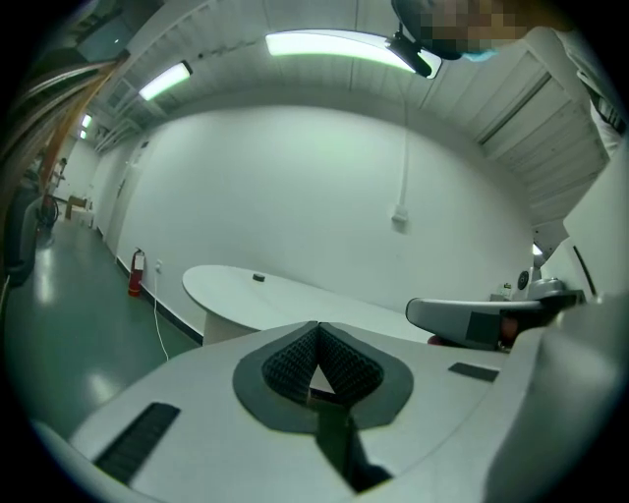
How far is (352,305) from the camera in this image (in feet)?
2.214

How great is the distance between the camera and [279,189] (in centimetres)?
94.2

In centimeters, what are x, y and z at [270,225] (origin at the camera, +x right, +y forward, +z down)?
(-29.4, 92.1, -16.6)

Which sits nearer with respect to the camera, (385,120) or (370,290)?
(370,290)

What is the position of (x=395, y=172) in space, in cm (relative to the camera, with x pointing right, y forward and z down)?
(55.9, 90.3, -55.9)

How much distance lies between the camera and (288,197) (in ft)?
3.054

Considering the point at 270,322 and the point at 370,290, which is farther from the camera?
the point at 370,290

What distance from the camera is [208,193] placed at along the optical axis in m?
0.987

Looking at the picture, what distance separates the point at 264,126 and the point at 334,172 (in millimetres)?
795

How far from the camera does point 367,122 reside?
960 mm

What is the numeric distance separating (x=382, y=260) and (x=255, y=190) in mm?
975

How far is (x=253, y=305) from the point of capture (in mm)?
334

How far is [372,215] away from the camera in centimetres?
88.4

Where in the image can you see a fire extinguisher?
(136,274)

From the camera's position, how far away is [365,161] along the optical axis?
0.924 m

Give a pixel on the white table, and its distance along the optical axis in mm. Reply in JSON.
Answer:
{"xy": [255, 294], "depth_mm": 409}

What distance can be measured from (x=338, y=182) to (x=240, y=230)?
0.733m

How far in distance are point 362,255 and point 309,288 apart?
37.0 centimetres

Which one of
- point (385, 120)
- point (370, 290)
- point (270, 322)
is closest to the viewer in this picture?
point (270, 322)
